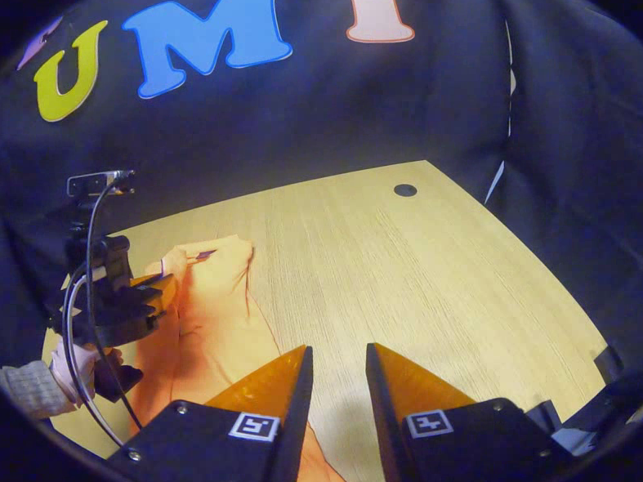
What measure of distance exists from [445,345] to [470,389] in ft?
0.23

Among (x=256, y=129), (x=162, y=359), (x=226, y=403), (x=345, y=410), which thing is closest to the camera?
(x=226, y=403)

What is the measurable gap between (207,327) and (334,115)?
1.916ft

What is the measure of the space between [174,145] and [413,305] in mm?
656

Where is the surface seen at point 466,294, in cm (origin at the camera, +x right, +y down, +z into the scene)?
(19.8, 8.4, 31.2)

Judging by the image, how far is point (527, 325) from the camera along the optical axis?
247mm

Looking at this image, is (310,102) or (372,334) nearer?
(372,334)

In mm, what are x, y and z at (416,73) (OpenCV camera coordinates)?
(230, -481, 500)

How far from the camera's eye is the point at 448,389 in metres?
0.09

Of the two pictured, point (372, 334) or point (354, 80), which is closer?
point (372, 334)

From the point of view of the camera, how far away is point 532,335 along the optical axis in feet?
0.77

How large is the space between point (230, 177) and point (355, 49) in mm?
489

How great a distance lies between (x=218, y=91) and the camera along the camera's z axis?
0.48 m

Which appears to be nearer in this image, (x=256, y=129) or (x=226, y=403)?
(x=226, y=403)

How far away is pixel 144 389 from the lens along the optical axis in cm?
23.1

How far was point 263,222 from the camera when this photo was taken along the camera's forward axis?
0.55 meters

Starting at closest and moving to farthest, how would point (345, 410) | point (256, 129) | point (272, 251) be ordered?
point (345, 410), point (272, 251), point (256, 129)

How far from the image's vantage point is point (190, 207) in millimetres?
669

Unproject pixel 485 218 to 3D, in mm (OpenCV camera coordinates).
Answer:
(318, -49, 436)

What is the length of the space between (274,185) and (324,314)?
0.47 meters

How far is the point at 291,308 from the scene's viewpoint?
0.34 metres

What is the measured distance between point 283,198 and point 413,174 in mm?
341

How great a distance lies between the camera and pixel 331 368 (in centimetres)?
26.2
